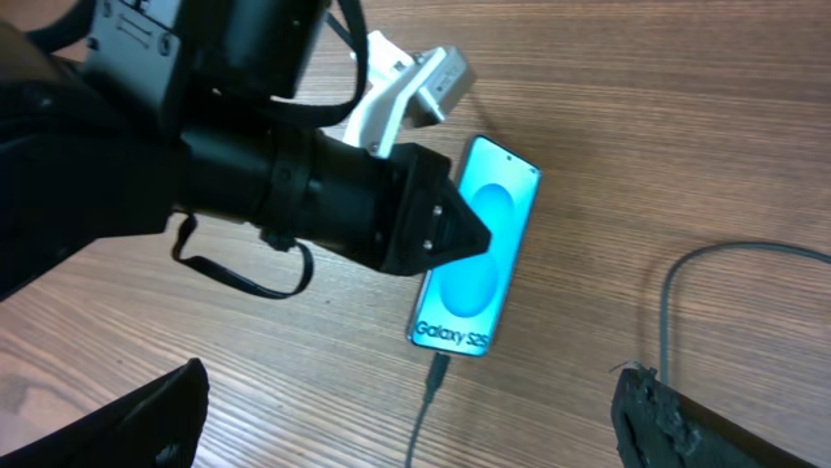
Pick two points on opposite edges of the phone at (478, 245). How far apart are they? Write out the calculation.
Actual size ≈ 14.3 cm
Endpoints: (444, 350), (510, 152)
Size in pixels = √((510 - 444)² + (350 - 152)²) = 209 px
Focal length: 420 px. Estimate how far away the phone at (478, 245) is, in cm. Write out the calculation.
Depth = focal length · actual size / size in pixels = 420 · 14.3 / 209 = 28.7 cm
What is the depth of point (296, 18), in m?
0.16
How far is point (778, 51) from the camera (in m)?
0.28
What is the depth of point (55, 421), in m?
0.46
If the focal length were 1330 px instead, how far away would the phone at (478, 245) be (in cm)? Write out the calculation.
Depth = focal length · actual size / size in pixels = 1330 · 14.3 / 209 = 91.0 cm
